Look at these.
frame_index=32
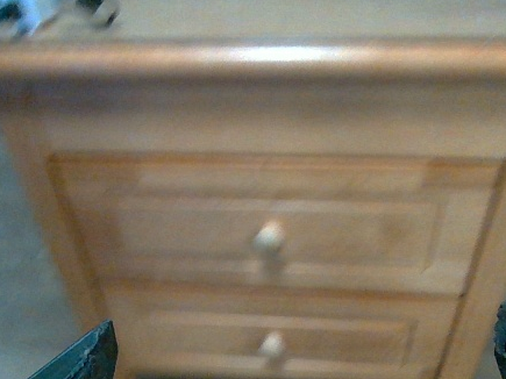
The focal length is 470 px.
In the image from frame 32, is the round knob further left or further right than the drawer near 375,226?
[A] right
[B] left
B
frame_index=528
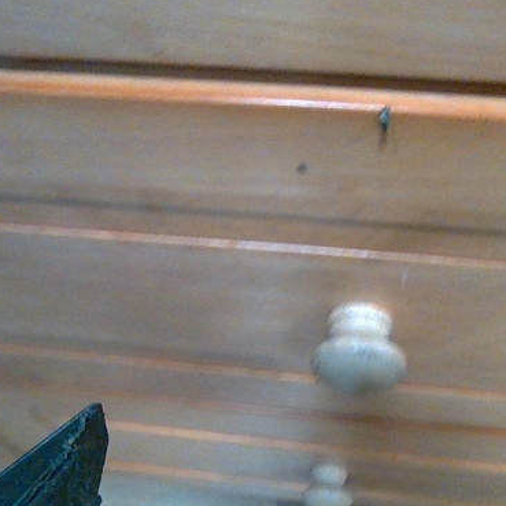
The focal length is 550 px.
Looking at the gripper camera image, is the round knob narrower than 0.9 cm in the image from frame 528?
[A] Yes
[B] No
B
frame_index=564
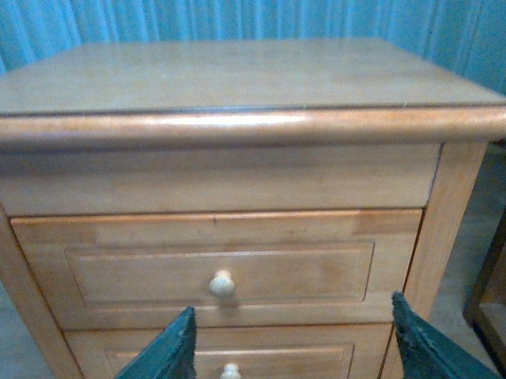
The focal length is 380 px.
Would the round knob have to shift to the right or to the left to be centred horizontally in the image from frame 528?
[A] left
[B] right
A
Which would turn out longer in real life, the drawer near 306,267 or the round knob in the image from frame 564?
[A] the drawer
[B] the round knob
A
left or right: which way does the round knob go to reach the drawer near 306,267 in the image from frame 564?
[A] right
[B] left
A
